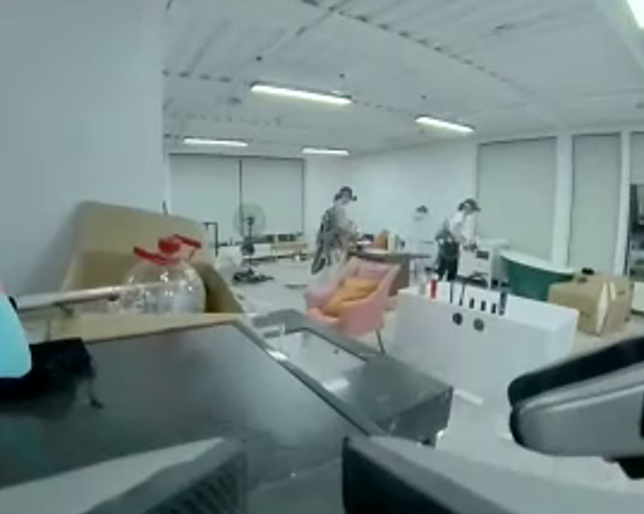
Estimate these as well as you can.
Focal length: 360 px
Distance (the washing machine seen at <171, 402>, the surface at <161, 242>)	0.61 m
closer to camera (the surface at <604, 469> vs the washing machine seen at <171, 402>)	the washing machine seen at <171, 402>
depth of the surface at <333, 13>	2.51 m
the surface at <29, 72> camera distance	1.07 m
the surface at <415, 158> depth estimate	6.04 m
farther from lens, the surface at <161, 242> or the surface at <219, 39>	the surface at <219, 39>
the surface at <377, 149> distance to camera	6.21 m
